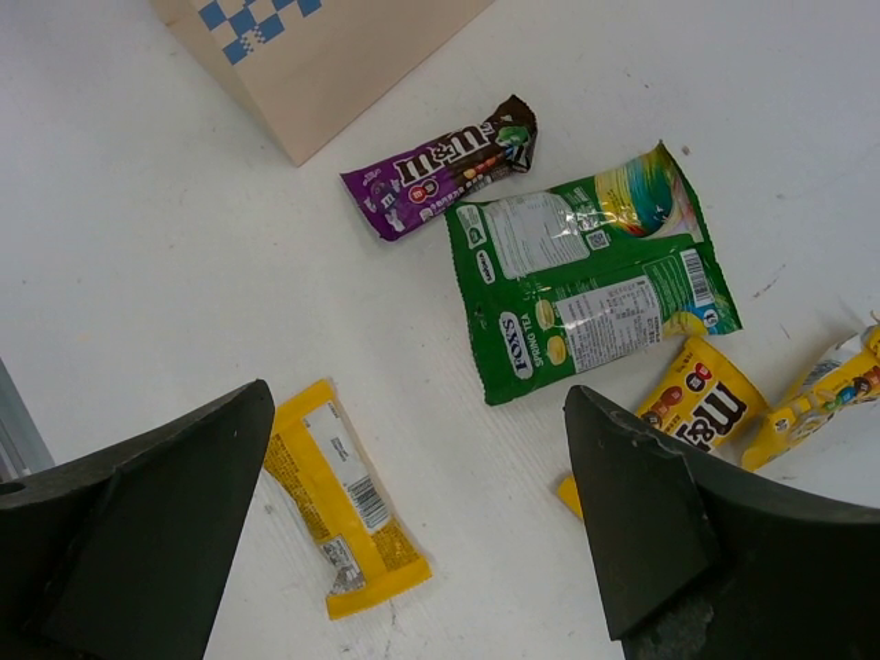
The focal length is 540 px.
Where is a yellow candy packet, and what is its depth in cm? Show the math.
Location: (316, 459)
Edge pixels: (285, 403), (383, 600)
Span in the image = √((383 - 285)² + (600 - 403)²) = 220 px
Physical span ≈ 13.4 cm
Depth = focal length × physical span / span in the image = 540 × 13.4 / 220 = 32.9 cm
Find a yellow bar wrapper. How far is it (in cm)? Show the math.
Location: (704, 404)
Edge pixels: (666, 374), (744, 430)
Span in the image = √((744 - 666)² + (430 - 374)²) = 96 px
Physical span ≈ 6.2 cm
Depth = focal length × physical span / span in the image = 540 × 6.2 / 96 = 34.9 cm
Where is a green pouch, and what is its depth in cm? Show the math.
Location: (582, 271)
Edge pixels: (467, 307), (707, 233)
Span in the image = √((707 - 467)² + (307 - 233)²) = 251 px
Physical span ≈ 16.3 cm
Depth = focal length × physical span / span in the image = 540 × 16.3 / 251 = 35.1 cm
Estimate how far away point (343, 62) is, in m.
0.328
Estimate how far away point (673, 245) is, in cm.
34.3
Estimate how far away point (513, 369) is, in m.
0.347
